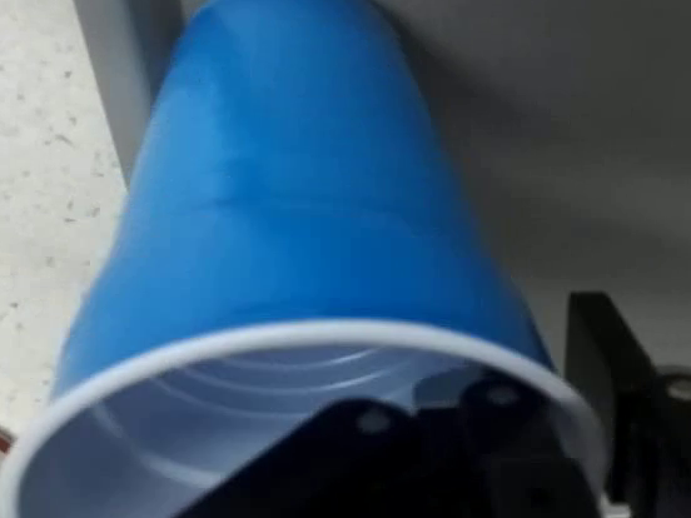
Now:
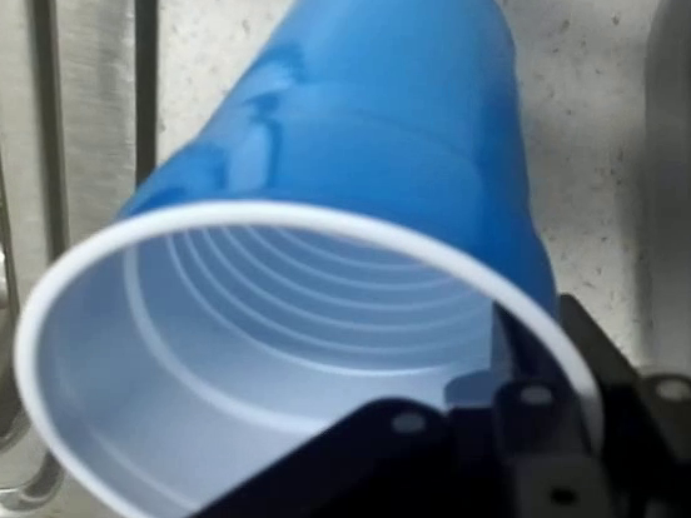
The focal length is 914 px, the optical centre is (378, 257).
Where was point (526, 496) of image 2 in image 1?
on the gripper
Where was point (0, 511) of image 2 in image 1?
out of view
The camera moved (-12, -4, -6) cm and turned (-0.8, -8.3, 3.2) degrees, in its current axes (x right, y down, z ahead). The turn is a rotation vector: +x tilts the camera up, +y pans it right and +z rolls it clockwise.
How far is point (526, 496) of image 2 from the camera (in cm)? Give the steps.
In image 1: it moves with the camera, so can't triangulate
Depth by eye ≈ 9.6 cm
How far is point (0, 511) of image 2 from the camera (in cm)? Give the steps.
In image 1: out of view, so can't triangulate
Depth by eye ≈ 40.0 cm
